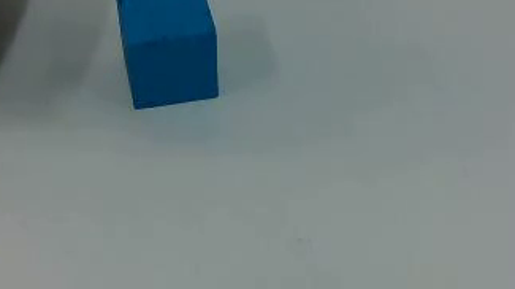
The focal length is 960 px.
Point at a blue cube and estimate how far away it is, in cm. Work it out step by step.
Position in the image: (168, 27)
Edges: (125, 49), (216, 36)
Size in the image = √((216 − 125)² + (49 − 36)²) = 92 px
Real size ≈ 4.9 cm
Depth = focal length × real size ÷ size in the image = 960 × 4.9 ÷ 92 = 51.1 cm
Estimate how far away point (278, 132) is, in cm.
53.5
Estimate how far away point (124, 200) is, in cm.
50.4
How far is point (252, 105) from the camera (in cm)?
54.9
